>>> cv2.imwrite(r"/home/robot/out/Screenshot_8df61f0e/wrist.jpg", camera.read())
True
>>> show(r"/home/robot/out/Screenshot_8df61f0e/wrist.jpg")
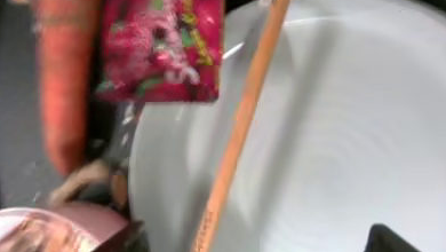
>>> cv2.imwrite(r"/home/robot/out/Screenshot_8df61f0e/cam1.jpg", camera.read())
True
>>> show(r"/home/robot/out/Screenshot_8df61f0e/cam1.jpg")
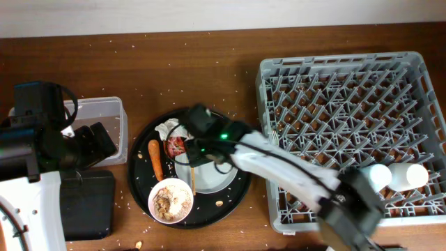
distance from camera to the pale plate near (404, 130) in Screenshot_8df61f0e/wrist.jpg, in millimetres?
approx. 166 mm
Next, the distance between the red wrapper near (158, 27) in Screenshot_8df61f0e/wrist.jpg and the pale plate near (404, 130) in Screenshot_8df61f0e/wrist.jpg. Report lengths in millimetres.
approx. 123 mm
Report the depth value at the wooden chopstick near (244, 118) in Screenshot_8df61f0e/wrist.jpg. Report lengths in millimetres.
approx. 165 mm
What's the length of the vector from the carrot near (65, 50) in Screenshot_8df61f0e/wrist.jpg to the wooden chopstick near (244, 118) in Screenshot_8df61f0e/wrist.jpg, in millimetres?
approx. 99 mm
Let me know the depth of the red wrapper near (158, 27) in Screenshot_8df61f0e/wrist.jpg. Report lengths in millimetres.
approx. 171 mm
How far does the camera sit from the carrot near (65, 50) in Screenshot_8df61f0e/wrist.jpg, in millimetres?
approx. 191 mm
